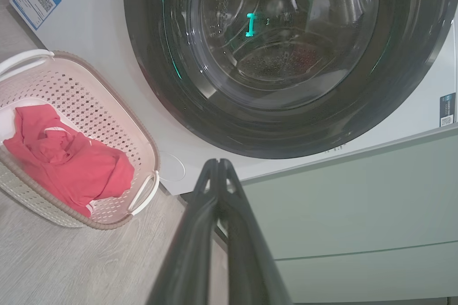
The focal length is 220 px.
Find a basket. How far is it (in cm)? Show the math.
Pixel: (42, 77)
Edge pixels: (11, 195), (114, 91)
Size in the image = sqrt((114 - 11)^2 + (195 - 91)^2) = 146 px
Physical size: about 26.0 cm
Distance from the camera = focal length * physical size / size in the image = 220 * 26.0 / 146 = 39.2 cm
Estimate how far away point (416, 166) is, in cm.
48.5
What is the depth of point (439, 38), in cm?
29.1
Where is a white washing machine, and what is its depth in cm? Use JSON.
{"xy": [277, 77], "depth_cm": 44.8}
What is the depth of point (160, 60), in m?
0.402
